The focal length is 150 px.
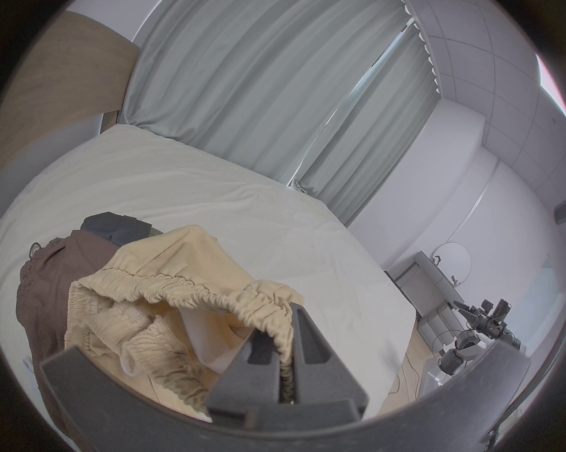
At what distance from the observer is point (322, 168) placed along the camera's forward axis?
4.657ft

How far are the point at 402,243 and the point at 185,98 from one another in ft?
8.830

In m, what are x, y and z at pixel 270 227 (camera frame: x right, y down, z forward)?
(-0.051, 0.004, 0.628)

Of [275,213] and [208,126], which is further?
[208,126]

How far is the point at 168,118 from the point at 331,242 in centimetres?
128.7

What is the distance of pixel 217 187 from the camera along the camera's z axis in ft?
2.076

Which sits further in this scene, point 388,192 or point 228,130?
point 388,192

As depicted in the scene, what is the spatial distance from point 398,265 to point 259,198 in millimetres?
2428

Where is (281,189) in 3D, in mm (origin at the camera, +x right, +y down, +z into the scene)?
(-9, -293, 1202)

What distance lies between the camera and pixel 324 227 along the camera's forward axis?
1039 millimetres

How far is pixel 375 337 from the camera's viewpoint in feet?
1.374

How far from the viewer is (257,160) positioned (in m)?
1.173

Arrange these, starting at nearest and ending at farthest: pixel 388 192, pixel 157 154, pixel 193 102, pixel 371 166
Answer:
pixel 157 154 < pixel 193 102 < pixel 371 166 < pixel 388 192

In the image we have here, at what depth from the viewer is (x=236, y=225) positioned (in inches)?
19.79

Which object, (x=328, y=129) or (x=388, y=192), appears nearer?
(x=328, y=129)

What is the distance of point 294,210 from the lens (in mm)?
966

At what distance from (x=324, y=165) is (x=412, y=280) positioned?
7.401 ft

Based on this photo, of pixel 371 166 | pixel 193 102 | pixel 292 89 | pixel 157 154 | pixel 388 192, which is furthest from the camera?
pixel 388 192

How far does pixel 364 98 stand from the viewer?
3.368 ft

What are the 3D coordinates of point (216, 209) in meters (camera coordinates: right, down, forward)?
(-0.232, -0.060, 0.507)

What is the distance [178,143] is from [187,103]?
10.37 inches

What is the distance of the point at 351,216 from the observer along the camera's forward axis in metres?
2.198

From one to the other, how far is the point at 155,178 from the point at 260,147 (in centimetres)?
85.2
